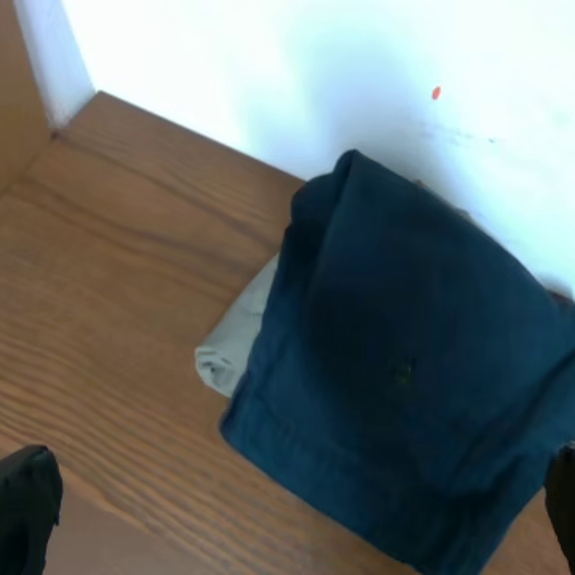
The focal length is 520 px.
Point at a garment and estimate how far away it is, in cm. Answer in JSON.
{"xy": [406, 409], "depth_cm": 37.8}
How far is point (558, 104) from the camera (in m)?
0.345
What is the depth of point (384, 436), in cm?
37.2
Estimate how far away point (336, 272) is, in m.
0.400
